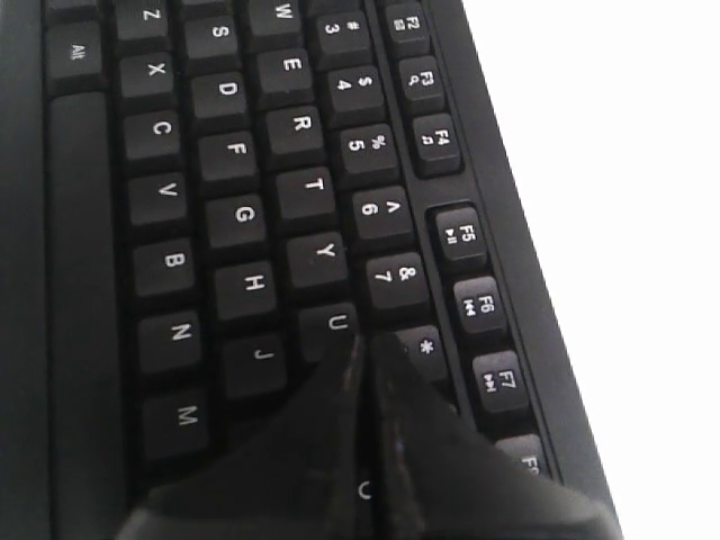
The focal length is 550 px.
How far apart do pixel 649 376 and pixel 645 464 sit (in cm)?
2.3

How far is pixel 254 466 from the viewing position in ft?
0.214

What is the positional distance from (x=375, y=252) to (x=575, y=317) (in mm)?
62

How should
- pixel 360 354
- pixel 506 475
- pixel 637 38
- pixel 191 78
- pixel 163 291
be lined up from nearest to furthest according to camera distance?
pixel 506 475, pixel 360 354, pixel 163 291, pixel 191 78, pixel 637 38

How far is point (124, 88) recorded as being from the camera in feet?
0.508

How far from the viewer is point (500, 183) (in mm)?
152

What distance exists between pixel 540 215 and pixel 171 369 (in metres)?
0.112

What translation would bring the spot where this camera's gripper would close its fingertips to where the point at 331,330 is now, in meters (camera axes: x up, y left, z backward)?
(0.013, 0.008, -0.016)

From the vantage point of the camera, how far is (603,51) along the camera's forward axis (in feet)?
0.610

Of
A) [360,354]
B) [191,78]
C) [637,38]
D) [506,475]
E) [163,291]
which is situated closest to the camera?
[506,475]

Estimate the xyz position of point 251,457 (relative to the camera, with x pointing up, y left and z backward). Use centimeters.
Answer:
(-2.6, 1.3, -6.8)

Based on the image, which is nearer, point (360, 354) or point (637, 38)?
point (360, 354)

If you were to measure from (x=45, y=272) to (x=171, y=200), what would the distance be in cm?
3.6

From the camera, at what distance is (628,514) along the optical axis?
5.68 inches

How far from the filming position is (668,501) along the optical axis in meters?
0.146

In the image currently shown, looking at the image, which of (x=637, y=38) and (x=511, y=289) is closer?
(x=511, y=289)

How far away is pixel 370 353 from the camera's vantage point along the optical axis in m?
0.104

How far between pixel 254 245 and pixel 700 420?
0.130 metres

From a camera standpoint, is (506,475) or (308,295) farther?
(308,295)

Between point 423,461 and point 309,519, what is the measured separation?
0.020m

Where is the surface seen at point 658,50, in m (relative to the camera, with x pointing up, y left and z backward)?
(0.066, -0.100, -0.187)

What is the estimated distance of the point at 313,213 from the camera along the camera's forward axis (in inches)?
5.72

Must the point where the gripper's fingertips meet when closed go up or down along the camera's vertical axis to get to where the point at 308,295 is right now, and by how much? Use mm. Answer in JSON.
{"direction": "up", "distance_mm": 22}

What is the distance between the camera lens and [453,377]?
0.135 m

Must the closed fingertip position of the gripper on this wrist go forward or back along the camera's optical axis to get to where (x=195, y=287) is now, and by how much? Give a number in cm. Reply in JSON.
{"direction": "forward", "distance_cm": 1.8}

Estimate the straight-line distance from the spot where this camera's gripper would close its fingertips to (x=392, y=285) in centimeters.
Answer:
3.2

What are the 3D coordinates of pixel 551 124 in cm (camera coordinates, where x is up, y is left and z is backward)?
(3.9, -6.1, -17.7)
